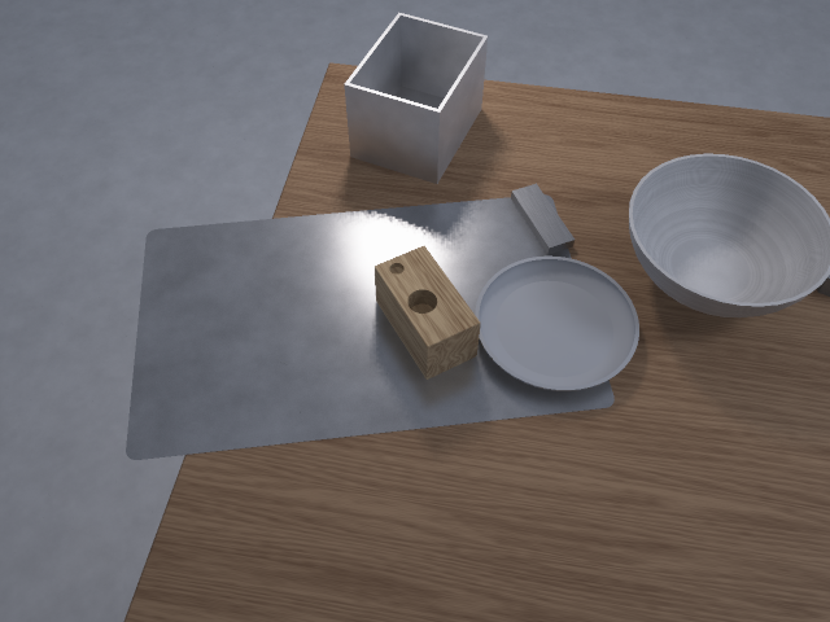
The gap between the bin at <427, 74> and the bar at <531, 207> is 2.7 inches.
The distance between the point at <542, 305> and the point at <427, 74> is 11.4 inches.
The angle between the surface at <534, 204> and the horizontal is 0°.
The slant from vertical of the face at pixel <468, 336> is 1°.
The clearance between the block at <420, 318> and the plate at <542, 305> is 0.2 inches.
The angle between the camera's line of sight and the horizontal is 54°.
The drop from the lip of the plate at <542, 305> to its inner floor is 0.4 inches.
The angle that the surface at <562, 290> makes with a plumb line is 90°.
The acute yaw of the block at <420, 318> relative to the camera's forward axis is 29°.
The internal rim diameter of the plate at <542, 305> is 5.0 inches.
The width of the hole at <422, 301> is 0.9 inches.
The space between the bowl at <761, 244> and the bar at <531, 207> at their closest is 2.0 inches.
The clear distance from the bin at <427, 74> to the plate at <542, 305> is 4.9 inches.
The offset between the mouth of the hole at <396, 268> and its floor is 0.2 inches.
